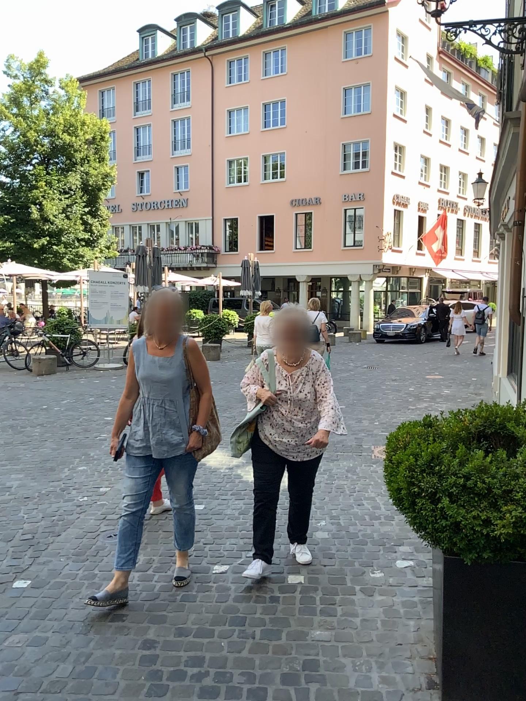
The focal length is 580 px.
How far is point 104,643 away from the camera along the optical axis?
2.69 metres

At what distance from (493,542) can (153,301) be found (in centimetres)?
194

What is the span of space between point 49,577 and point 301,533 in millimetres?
1480

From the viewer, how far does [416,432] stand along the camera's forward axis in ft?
7.84

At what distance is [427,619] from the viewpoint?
2850 mm

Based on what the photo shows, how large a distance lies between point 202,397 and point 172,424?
225 mm

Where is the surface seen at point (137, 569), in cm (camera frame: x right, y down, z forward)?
(-74, 129, 340)

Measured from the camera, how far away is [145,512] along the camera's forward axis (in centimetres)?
326

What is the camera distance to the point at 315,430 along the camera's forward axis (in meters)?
3.36

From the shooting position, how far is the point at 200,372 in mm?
3240

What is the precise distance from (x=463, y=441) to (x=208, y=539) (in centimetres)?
214

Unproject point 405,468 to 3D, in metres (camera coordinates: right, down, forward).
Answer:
(0.56, 0.48, 2.31)

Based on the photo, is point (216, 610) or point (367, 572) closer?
point (216, 610)

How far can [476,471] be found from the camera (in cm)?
208

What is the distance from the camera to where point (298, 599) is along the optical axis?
9.99ft

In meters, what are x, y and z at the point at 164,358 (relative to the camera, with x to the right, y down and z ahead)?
(-0.53, 0.05, 3.10)

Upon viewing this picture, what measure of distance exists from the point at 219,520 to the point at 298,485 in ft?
3.34

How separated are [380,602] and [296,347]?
1416 mm

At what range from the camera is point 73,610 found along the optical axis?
9.82ft
